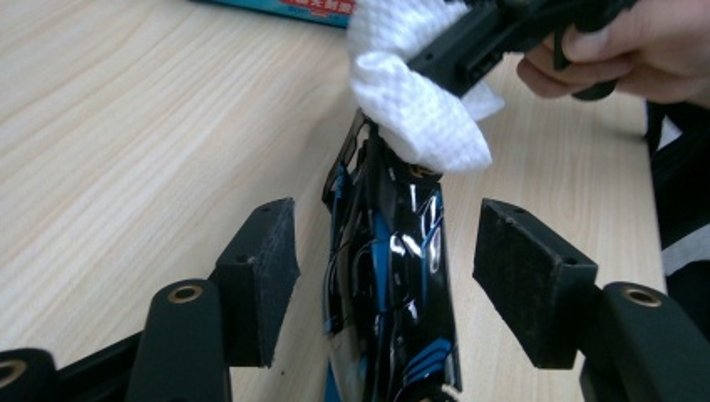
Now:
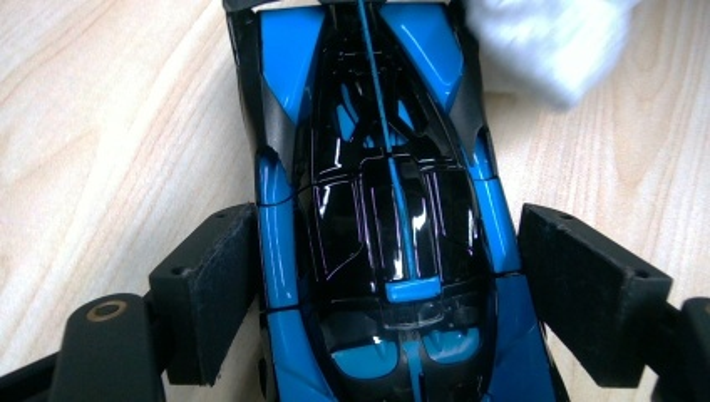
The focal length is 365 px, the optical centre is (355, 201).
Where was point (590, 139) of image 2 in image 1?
hidden
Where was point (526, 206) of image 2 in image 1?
on the gripper
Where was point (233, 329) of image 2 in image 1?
on the gripper
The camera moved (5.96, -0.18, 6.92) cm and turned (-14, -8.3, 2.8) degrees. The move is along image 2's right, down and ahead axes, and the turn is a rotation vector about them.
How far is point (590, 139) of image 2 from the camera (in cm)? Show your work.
Same point in image 1: hidden, so can't triangulate
Depth by eye ≈ 12.8 cm
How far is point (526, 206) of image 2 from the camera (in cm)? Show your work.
Same point in image 1: it moves with the camera, so can't triangulate
Depth by eye ≈ 8.5 cm
